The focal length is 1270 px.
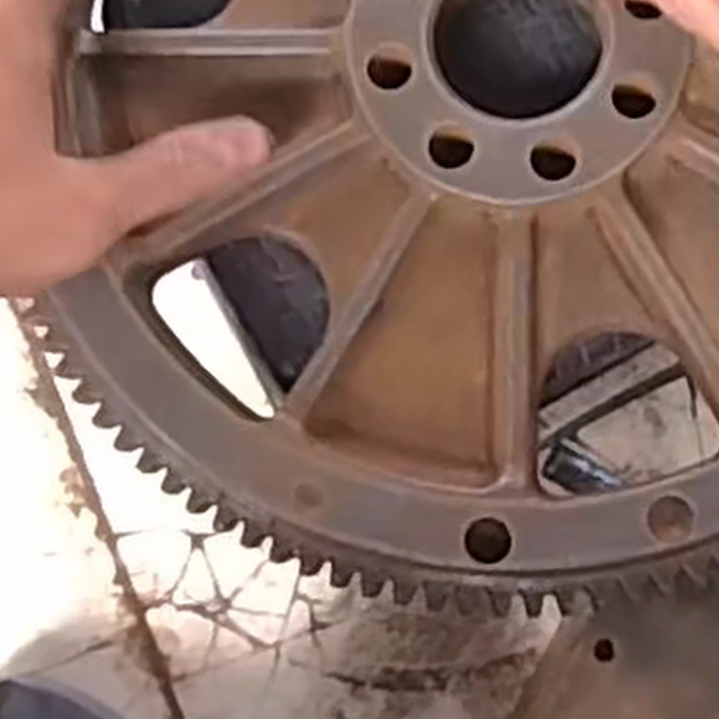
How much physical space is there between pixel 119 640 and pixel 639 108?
1.413 feet

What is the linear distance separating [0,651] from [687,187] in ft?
1.507

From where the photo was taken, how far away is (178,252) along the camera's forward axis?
0.379 m

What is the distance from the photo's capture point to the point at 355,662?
0.662 metres

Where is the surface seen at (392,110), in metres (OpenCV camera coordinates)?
(0.010, -0.071, 0.365)

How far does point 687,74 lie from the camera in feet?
1.163

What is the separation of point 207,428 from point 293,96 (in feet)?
0.335

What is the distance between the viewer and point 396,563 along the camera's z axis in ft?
1.155

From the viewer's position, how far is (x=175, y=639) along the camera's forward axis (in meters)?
0.672

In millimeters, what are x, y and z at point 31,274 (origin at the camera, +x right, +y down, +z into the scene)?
(-78, -21, 323)

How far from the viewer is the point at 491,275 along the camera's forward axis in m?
0.367

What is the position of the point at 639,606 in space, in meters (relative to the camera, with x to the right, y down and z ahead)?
(0.141, 0.125, 0.635)

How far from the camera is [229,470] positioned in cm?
36.1

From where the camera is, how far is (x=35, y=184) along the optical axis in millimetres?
329

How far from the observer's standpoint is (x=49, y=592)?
682mm

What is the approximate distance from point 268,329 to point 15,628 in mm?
354
